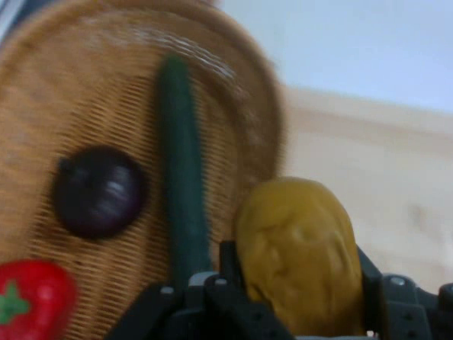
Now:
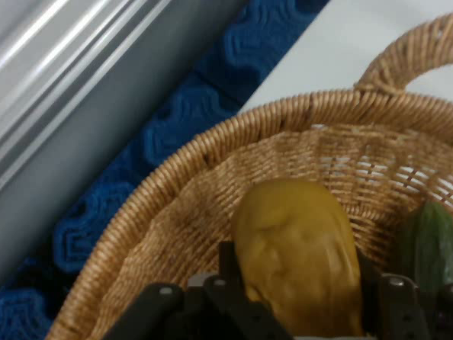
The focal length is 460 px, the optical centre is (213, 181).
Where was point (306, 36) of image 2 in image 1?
out of view
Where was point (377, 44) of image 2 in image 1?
out of view
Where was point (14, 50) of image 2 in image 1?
out of view
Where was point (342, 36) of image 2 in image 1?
out of view
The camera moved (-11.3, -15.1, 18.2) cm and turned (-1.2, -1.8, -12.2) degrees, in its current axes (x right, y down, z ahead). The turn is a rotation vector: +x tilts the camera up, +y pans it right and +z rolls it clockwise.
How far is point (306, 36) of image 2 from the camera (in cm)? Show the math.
Same point in image 1: out of view, so can't triangulate
Depth ≈ 35.6 cm
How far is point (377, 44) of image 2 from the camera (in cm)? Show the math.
Same point in image 1: out of view, so can't triangulate
Depth ≈ 34.8 cm
